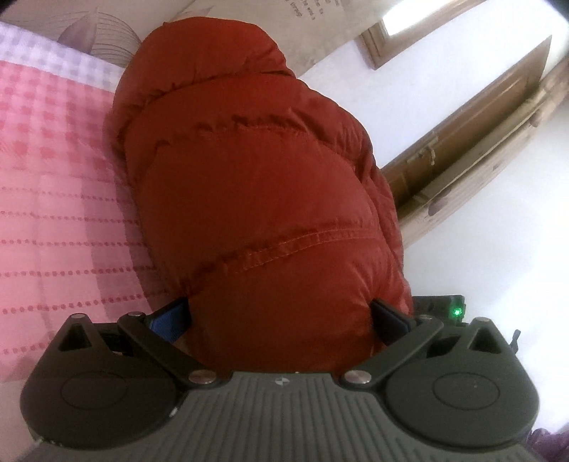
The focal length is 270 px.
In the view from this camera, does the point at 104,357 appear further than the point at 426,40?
No

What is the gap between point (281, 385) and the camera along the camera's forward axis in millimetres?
58

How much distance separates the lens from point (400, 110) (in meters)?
0.649

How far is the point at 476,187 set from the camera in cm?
129.7

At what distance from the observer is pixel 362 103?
1.851 feet

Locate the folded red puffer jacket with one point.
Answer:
(263, 198)

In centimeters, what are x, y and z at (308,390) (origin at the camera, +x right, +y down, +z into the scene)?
(0.7, 3.6, 5.6)

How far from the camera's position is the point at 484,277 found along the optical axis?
1.401m

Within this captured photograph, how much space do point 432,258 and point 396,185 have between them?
2.551 feet

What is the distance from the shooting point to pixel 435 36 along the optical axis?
424 mm

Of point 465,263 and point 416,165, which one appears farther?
point 465,263

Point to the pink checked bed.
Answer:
[52, 185]

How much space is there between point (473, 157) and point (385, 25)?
3.736 ft

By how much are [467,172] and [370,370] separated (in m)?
1.516

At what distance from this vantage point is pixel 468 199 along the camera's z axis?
1.435 metres

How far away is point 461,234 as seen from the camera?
150.3 centimetres

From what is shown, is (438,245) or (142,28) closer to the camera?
(142,28)

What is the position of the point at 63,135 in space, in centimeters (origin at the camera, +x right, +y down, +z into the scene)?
(-17.8, -8.4, 15.2)

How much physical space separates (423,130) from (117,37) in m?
0.943
